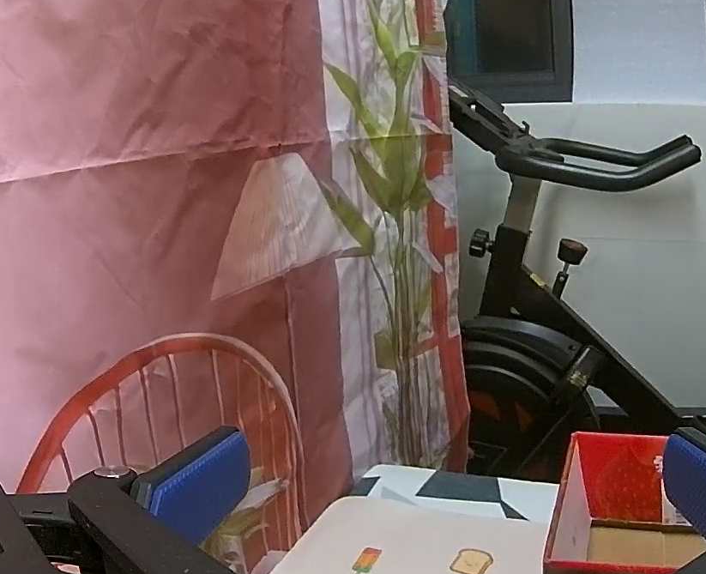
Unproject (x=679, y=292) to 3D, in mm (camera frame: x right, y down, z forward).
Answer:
(723, 12, 1298)

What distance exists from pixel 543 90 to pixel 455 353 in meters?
0.731

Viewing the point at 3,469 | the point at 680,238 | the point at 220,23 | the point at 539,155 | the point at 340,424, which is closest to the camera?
the point at 3,469

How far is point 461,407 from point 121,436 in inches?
30.53

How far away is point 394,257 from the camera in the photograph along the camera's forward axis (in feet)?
2.972

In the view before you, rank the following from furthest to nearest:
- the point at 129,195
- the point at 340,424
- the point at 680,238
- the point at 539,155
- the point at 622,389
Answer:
1. the point at 680,238
2. the point at 622,389
3. the point at 539,155
4. the point at 340,424
5. the point at 129,195

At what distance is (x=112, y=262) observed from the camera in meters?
0.454

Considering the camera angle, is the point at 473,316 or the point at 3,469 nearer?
the point at 3,469

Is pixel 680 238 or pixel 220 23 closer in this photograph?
pixel 220 23

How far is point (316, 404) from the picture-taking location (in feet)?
2.463

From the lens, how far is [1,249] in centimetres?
36.3

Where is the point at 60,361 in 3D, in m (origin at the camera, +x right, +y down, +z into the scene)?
(-0.204, 0.051, 0.410)

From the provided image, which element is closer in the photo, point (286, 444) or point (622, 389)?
point (286, 444)

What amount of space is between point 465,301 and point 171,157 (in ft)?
2.984

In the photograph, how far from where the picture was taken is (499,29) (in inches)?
60.00

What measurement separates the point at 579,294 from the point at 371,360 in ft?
2.407

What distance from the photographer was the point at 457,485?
2.688ft

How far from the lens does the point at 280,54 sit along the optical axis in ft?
2.054

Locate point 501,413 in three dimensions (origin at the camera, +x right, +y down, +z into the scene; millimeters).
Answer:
(294, 255, 1249)

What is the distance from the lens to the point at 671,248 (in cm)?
129.0

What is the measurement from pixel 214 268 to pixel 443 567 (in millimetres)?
400

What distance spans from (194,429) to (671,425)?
934 millimetres

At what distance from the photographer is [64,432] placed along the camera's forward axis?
1.352 ft
